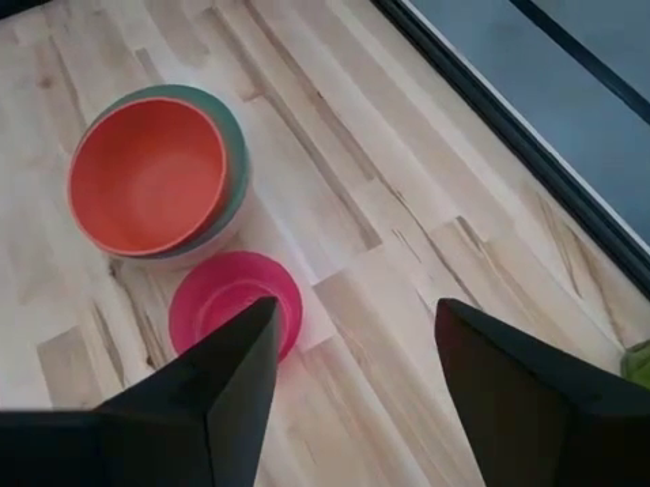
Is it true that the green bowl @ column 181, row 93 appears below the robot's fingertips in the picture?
no
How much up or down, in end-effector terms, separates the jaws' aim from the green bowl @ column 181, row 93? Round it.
up 4 cm
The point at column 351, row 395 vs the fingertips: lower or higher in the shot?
lower
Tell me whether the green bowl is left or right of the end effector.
left
